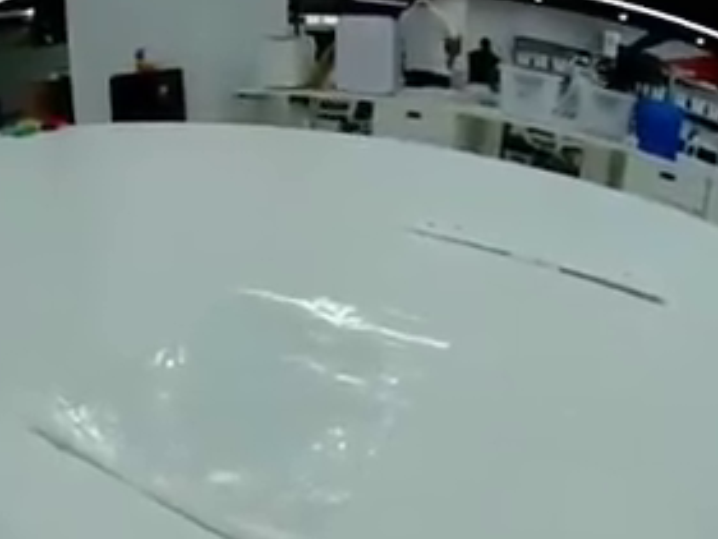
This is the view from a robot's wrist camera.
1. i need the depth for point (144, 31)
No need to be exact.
About 246cm.
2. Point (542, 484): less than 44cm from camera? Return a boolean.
True
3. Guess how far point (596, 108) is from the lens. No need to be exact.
Around 228cm.
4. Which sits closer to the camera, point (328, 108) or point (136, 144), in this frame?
Point (136, 144) is closer.
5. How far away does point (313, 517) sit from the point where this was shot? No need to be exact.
22cm, roughly.
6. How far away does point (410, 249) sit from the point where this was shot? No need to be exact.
It's 54cm away.
